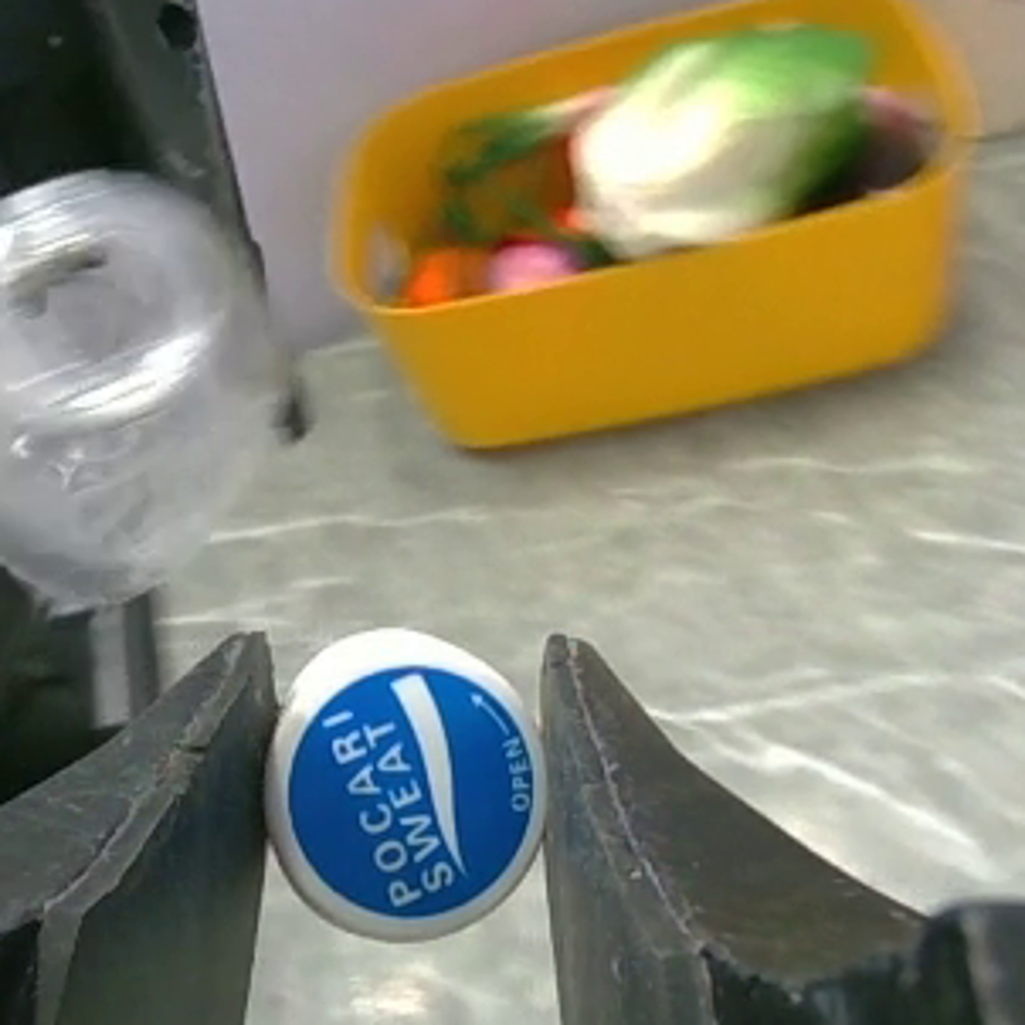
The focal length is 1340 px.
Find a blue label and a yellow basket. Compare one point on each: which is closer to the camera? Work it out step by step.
Blue label: at (408, 782), depth ≈ 13.4 cm
Yellow basket: at (823, 293), depth ≈ 62.9 cm
Compare the depths: 13.4 < 62.9
Closer to the camera: blue label
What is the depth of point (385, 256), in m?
0.748
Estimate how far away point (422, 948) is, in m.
0.549
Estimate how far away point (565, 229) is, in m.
0.699
